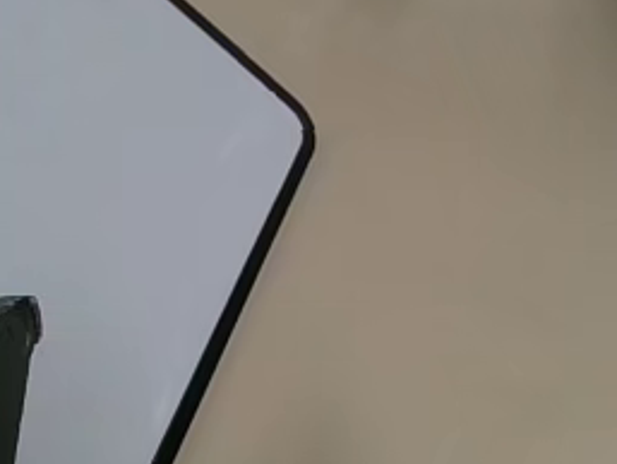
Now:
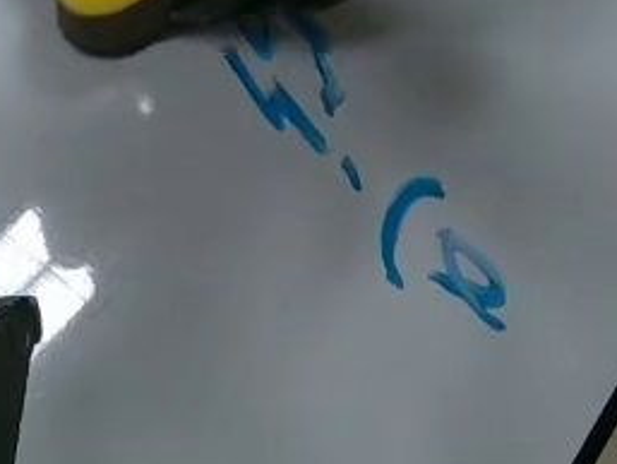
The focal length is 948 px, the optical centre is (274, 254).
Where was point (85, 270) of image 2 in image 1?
out of view
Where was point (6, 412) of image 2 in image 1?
on the gripper
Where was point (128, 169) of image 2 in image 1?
out of view
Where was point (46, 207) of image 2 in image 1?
out of view
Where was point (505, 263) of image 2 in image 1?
out of view
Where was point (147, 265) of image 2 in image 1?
out of view
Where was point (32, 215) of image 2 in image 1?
out of view
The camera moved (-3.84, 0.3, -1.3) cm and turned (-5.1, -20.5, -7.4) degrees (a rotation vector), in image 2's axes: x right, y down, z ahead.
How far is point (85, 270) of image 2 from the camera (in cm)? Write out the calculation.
Match in image 1: out of view, so can't triangulate
Depth by eye ≈ 16.6 cm
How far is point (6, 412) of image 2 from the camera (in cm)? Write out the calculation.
Match in image 1: it moves with the camera, so can't triangulate
Depth by eye ≈ 9.7 cm
